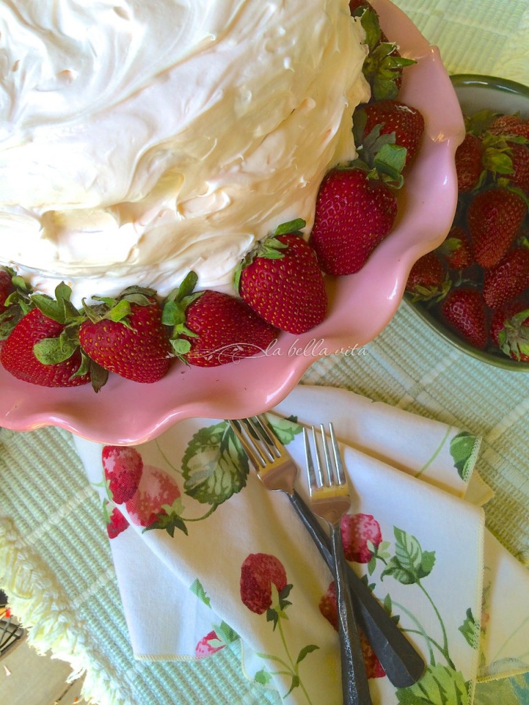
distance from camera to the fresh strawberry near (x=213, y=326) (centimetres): 37.2
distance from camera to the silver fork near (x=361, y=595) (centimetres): 44.7
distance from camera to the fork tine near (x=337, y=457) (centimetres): 45.8
